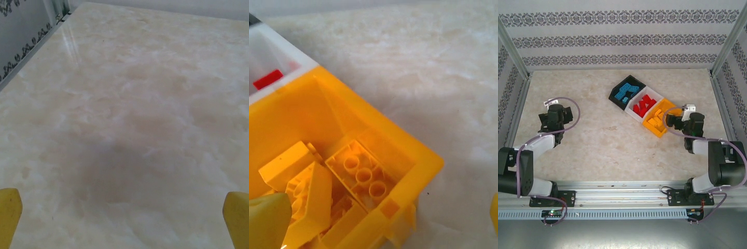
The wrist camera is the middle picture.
How far should the hand move laterally to line up with the orange bin at pixel 287,114? Report lengths in millimetres. Roughly is fine.

78 to the left

Tell me how to nudge the arm so it's aiming right at the white bin at pixel 255,57. Report lengths in millimetres. Roughly is fine.

148 to the left / 44 up

Find the left/right offset of the red lego at pixel 268,79 relative to the tips of the gripper. Report lengths in millimetres. Roughly is fine.

138 to the left

how far ahead along the gripper direction is the white bin at pixel 255,57
Report lengths in millimetres. Roughly is fine. Just the number.

164

how far in front of the tool tip is the orange bin at pixel 287,114, along the approach
Report lengths in millimetres. Roughly is fine. Just the number.

74

